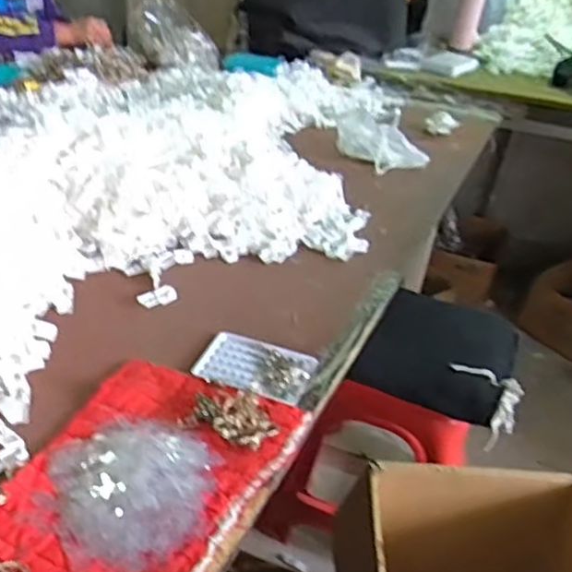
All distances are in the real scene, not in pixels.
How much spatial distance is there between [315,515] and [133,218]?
2.351 feet

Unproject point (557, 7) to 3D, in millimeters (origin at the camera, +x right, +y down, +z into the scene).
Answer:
(715, -730, 1992)

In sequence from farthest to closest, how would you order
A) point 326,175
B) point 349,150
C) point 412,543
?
1. point 349,150
2. point 326,175
3. point 412,543

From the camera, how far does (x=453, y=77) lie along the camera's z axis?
1.775 m

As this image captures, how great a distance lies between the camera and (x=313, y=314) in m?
0.973

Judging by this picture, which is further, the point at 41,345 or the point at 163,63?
the point at 163,63

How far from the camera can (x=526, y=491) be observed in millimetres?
961

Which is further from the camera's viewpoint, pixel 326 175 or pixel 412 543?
pixel 326 175

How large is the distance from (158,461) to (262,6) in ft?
4.642

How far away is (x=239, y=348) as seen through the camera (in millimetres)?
806

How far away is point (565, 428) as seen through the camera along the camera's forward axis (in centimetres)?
161.2

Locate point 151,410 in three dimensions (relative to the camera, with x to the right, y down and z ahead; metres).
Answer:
(-0.147, 0.136, 0.687)

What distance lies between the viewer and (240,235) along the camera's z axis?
1.024 metres

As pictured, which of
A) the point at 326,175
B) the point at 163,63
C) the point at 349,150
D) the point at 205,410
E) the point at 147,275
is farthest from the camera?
the point at 163,63

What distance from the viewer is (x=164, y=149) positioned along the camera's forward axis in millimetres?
1103

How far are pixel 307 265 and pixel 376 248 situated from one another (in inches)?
4.33

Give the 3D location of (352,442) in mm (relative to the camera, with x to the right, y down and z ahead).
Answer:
(165, 397, 1631)

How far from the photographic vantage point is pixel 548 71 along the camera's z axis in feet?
6.043

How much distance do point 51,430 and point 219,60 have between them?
1.267m

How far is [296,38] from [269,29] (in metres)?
0.071

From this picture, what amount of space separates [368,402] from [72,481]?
0.735 m

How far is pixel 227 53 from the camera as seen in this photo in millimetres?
1769
